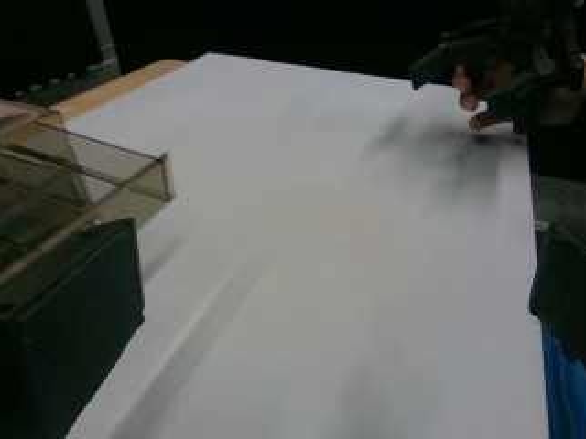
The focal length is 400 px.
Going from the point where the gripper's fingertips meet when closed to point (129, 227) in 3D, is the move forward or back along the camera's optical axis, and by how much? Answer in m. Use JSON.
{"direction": "back", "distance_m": 0.030}

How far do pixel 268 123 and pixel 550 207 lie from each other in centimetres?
124.8

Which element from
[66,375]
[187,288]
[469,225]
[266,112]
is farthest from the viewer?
[266,112]

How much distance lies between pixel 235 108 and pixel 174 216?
0.213 m

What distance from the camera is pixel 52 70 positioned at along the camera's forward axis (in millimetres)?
2046

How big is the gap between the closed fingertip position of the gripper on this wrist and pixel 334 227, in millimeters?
204

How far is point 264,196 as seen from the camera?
1.137 feet

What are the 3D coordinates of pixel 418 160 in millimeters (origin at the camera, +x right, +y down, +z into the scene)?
(127, -60, 401)

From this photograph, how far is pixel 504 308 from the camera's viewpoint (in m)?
0.257

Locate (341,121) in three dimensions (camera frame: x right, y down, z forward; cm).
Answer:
(5.7, -11.5, 46.4)

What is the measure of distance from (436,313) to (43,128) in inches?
10.36

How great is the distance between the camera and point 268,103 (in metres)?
0.502

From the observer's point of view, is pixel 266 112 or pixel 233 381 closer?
pixel 233 381

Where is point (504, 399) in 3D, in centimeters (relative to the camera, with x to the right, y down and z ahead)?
(11.3, 9.6, 20.9)

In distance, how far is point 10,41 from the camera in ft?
5.991

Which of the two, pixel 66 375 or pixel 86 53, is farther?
pixel 86 53

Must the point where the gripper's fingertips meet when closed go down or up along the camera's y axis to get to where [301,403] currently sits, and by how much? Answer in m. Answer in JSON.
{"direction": "down", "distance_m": 0.088}

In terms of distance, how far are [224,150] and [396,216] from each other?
18.7 cm

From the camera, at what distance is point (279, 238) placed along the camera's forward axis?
30.4 cm

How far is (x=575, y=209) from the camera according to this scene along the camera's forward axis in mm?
1321

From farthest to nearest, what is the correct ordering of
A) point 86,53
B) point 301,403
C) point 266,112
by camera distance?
point 86,53, point 266,112, point 301,403

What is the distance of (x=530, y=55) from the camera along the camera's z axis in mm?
325

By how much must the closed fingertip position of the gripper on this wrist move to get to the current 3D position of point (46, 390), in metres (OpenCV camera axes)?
(-0.049, 0.019, -0.053)

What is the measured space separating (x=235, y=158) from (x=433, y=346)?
255 mm

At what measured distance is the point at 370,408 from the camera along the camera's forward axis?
204 millimetres

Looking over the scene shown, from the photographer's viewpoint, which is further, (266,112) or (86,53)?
(86,53)

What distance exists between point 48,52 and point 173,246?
2218 mm
